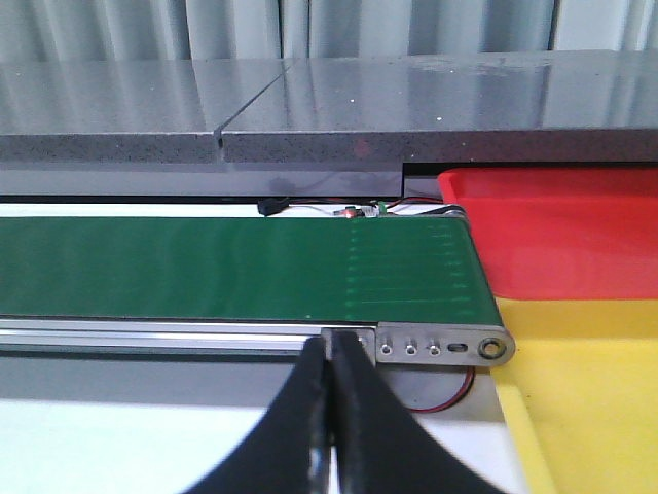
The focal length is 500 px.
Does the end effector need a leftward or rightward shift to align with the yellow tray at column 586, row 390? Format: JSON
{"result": "right"}
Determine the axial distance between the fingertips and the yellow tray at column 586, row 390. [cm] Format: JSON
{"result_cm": 18.7}
